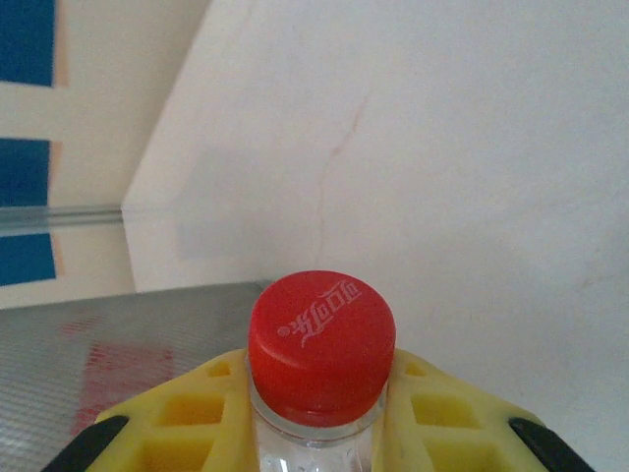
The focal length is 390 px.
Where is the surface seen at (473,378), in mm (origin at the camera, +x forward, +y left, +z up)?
(196, -82, -72)

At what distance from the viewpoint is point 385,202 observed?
232 millimetres

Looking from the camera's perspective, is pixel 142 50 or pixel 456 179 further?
pixel 142 50

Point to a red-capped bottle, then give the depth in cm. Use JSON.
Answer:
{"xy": [320, 339], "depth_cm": 7.3}

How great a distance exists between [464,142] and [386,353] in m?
0.147

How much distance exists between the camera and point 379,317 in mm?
78

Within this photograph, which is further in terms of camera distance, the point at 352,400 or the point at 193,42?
the point at 193,42

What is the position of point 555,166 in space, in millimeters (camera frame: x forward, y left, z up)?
(157, -100, 29)

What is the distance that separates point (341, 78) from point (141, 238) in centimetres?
58.1

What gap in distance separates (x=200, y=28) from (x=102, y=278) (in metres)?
0.602

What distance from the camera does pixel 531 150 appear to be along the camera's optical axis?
0.164 metres

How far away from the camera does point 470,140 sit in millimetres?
186

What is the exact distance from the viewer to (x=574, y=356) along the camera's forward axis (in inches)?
6.21

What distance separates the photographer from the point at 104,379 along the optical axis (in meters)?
0.243

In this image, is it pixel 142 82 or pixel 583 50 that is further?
pixel 142 82

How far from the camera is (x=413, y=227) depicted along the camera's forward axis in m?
0.217

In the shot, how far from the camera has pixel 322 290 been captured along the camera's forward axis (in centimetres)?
8.3

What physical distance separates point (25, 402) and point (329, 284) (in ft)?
0.746
